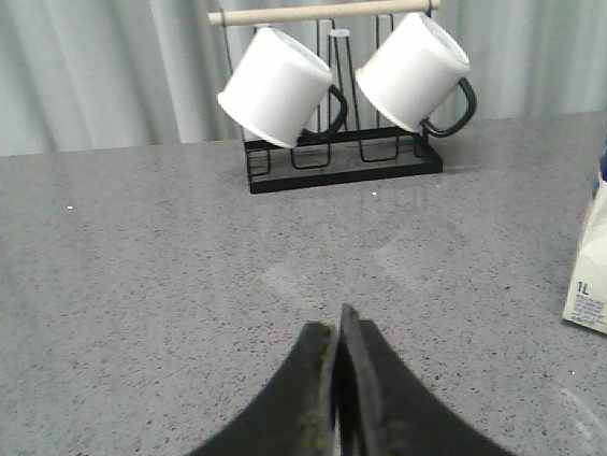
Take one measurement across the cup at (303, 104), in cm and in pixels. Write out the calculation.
Actual size ≈ 12.3 cm
Edge pixels: (238, 64), (339, 126)
Size in pixels = √((339 − 238)² + (126 − 64)²) = 119 px
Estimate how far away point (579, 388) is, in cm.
33.0
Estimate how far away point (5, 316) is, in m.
0.417
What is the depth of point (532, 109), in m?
0.778
